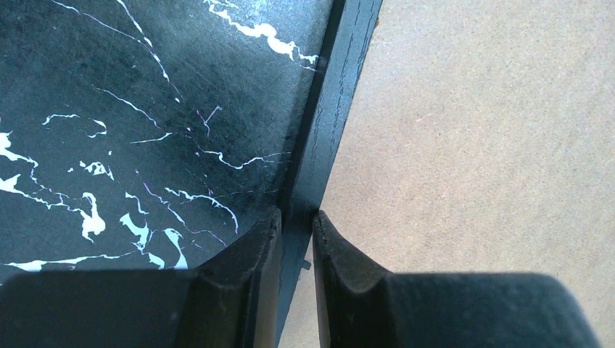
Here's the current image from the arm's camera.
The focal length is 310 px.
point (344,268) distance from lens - 7.8 cm.
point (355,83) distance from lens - 13.8 cm.
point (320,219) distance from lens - 12.5 cm.
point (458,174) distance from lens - 16.4 cm.
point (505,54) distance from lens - 15.1 cm.
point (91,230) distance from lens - 14.0 cm.
